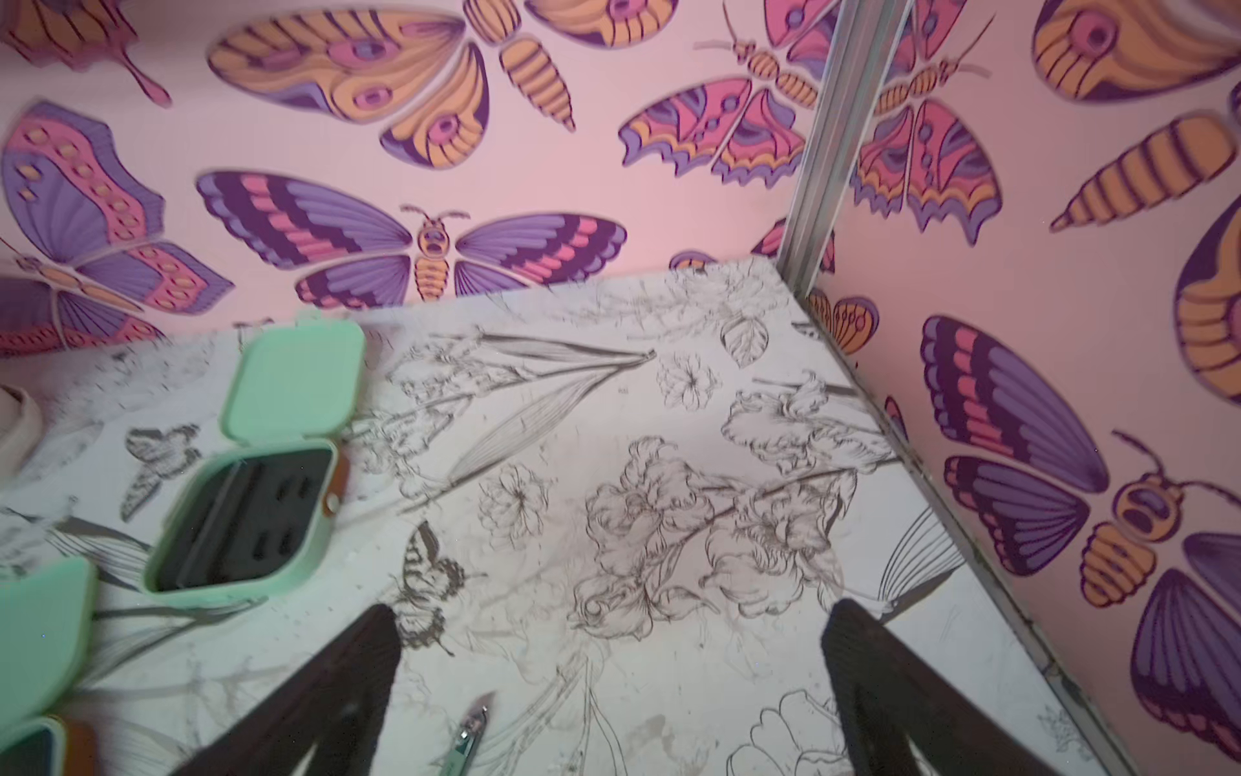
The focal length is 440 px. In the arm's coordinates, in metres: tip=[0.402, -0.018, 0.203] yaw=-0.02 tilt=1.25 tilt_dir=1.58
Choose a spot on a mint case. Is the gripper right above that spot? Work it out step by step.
Mint case: pixel (243, 542)
Going straight down, the gripper lands at: (635, 753)
Error right in the image ≈ -0.265 m
Error up in the image ≈ 0.102 m
Image right, in the arm's axes = (cos(yaw), sin(yaw)) = (cos(-0.02), sin(-0.02)) = (1.000, -0.020)
Image up, in the arm's axes = (-sin(yaw), cos(yaw)) = (0.020, 1.000)
Move = error right * image right + error up * image up = -0.265 * (1.000, -0.020) + 0.102 * (0.020, 1.000) = (-0.263, 0.107) m
Goal = tip + move = (0.402, -0.018) + (-0.263, 0.107) = (0.139, 0.089) m
Distance to move = sqrt((-0.263)^2 + 0.107^2) = 0.284 m
Lined up (within 0.02 m)? 0.284 >= 0.02, so no
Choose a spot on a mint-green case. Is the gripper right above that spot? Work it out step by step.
Mint-green case: pixel (291, 402)
Going straight down, the gripper lands at: (635, 753)
Error right in the image ≈ -0.281 m
Error up in the image ≈ 0.208 m
Image right, in the arm's axes = (cos(yaw), sin(yaw)) = (cos(-0.02), sin(-0.02)) = (1.000, -0.020)
Image up, in the arm's axes = (-sin(yaw), cos(yaw)) = (0.020, 1.000)
Move = error right * image right + error up * image up = -0.281 * (1.000, -0.020) + 0.208 * (0.020, 1.000) = (-0.277, 0.214) m
Goal = tip + move = (0.402, -0.018) + (-0.277, 0.214) = (0.125, 0.196) m
Distance to move = sqrt((-0.277)^2 + 0.214^2) = 0.350 m
Lined up (within 0.02 m)? 0.350 >= 0.02, so no
